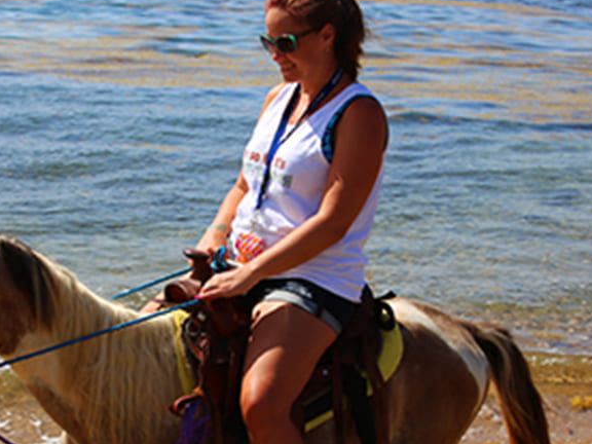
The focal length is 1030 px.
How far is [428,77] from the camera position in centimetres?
3011

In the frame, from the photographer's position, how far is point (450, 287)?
11.5 m

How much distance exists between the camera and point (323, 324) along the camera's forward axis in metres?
3.76

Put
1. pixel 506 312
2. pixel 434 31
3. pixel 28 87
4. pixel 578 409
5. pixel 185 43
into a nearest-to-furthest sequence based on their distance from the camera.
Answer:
pixel 578 409
pixel 506 312
pixel 28 87
pixel 185 43
pixel 434 31

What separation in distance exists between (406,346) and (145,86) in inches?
867

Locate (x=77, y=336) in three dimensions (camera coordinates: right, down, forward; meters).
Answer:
(-0.79, 0.41, 3.66)

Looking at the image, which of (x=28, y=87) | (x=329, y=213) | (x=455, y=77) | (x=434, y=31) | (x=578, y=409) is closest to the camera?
(x=329, y=213)

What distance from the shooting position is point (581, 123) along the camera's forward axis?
23785mm

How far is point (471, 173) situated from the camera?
707 inches

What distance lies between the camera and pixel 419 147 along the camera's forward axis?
65.6 feet

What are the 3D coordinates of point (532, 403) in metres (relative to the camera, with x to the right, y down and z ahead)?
(1.11, 0.86, 4.99)

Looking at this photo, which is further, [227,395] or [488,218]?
[488,218]

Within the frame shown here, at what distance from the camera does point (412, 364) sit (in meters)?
4.34

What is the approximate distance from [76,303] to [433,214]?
11615mm

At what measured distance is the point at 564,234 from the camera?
1420 cm

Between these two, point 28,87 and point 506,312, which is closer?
point 506,312

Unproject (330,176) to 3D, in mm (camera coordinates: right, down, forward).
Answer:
(116, -158, 3670)

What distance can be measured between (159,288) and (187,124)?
35.0 ft

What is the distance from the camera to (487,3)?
243ft

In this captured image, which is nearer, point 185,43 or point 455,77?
point 455,77

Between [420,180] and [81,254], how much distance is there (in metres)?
6.89

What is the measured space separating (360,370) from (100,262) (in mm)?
8162

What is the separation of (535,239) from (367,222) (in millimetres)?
10366
